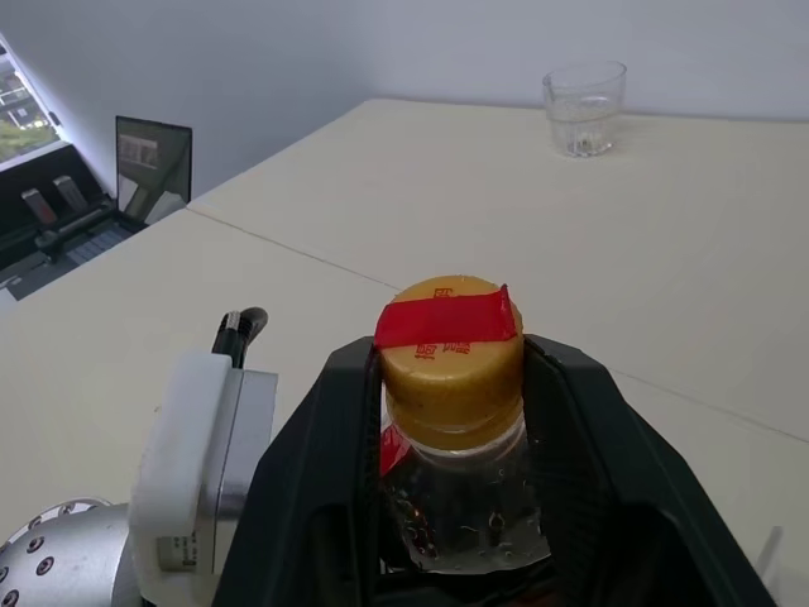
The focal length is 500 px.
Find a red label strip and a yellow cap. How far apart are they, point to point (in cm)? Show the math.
Red label strip: pixel (464, 316), depth ≈ 9.4 cm
Yellow cap: pixel (453, 392), depth ≈ 8.4 cm
Gap across the image ≈ 1.3 cm
Depth gap = 9.4 - 8.4 = 1.0 cm
Distance = sqrt(gap across the image^2 + depth gap^2) = sqrt(1.3^2 + 1.0^2) = 1.6 cm
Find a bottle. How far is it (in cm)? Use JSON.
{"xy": [462, 505], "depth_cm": 9.9}
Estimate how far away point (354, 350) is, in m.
0.09
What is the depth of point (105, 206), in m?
1.05
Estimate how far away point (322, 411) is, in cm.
7.0
